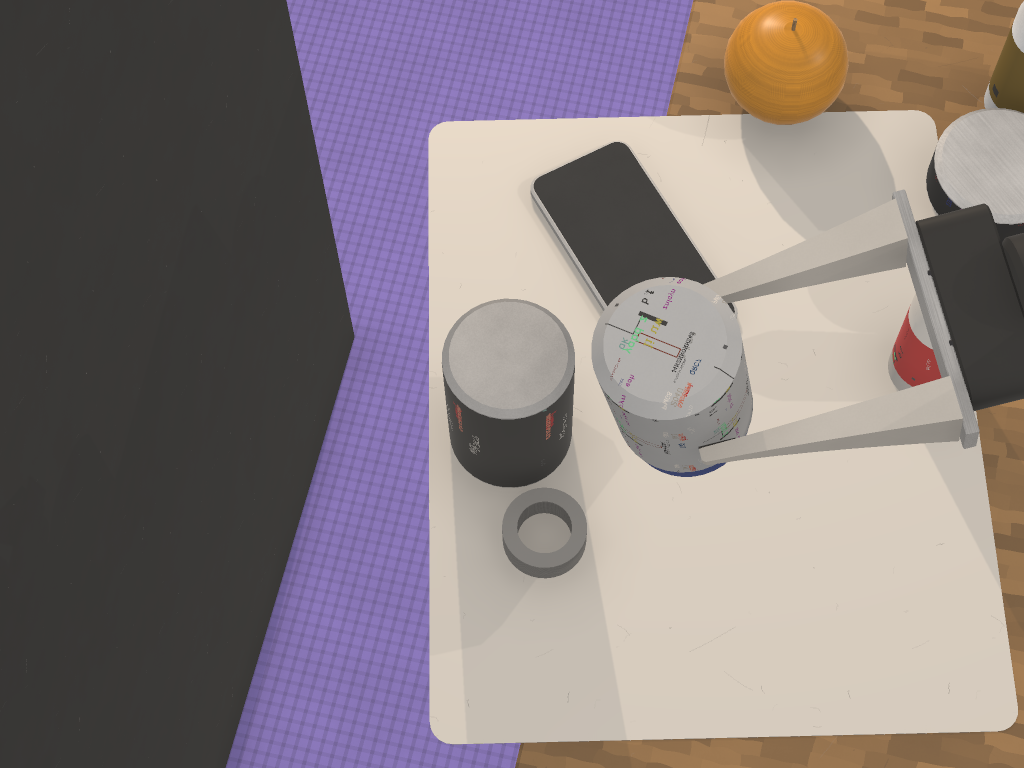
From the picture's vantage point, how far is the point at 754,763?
1015 mm

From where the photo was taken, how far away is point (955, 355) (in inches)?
31.09

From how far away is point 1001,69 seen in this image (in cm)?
115.5

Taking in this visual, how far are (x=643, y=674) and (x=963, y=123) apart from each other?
16.08 inches

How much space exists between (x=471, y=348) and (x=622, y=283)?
0.544ft

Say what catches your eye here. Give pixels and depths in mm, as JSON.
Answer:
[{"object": "jar", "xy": [673, 372], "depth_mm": 764}, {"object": "phone", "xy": [616, 223], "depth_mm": 1152}]

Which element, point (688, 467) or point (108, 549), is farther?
point (108, 549)

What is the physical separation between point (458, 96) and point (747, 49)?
3.452 ft

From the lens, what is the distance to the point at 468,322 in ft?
3.313

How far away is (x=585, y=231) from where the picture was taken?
115.0 cm

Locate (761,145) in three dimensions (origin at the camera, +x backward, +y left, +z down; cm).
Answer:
(-118.5, -16.3, -15.6)

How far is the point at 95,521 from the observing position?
1.262m

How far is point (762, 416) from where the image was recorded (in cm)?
110.4

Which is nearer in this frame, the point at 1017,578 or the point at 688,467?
the point at 688,467

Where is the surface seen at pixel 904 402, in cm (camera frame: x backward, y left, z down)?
(-78.5, -17.0, 0.8)

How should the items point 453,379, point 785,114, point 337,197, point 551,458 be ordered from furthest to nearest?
point 337,197, point 785,114, point 551,458, point 453,379

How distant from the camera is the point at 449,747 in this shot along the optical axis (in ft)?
6.016

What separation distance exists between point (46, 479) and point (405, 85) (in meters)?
1.117
